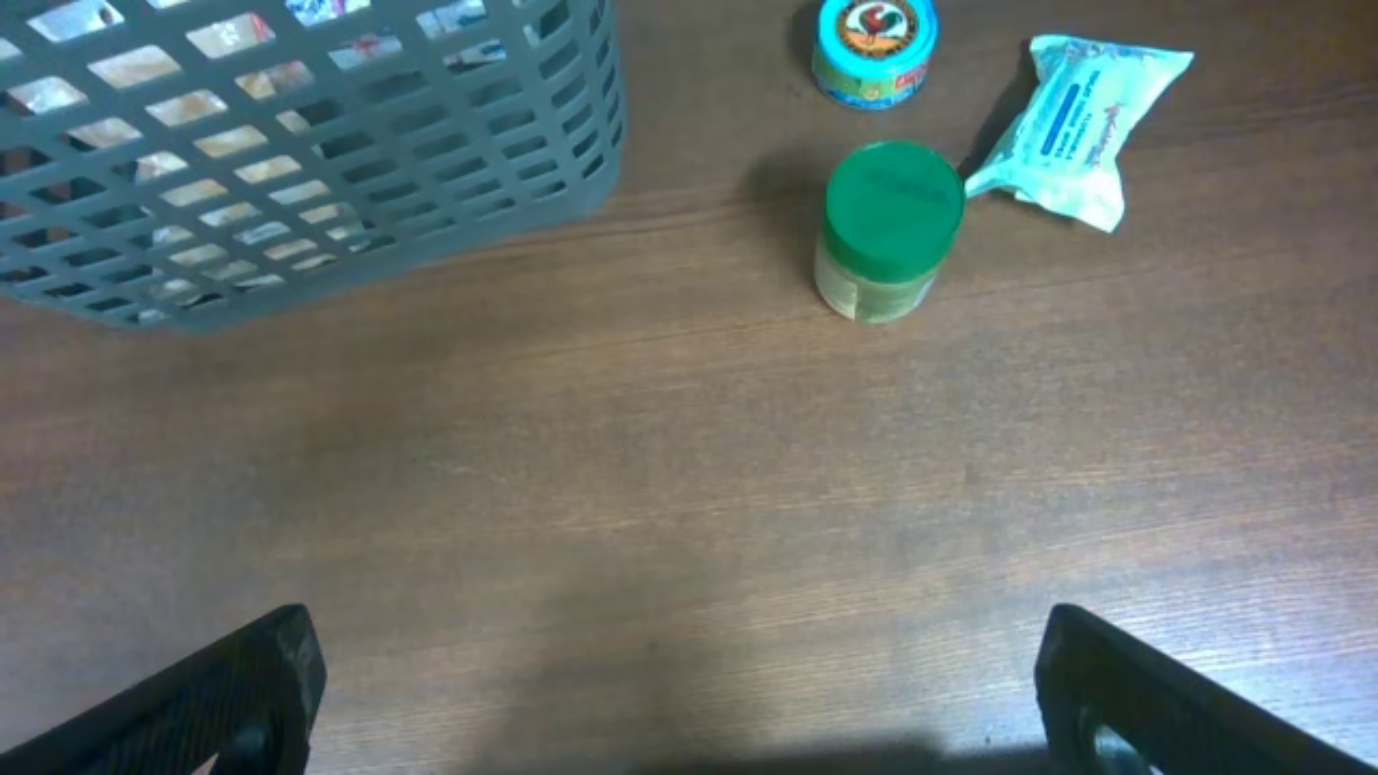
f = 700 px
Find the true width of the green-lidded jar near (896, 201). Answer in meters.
0.061 m.
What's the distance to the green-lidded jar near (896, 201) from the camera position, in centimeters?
33.6 cm.
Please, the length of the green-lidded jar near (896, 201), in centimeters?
9.7 cm.
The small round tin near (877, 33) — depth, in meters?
0.425 m.
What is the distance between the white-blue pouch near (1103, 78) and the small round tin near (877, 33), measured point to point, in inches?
5.2 in.
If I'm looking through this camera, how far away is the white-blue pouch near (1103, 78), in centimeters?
39.6 cm.
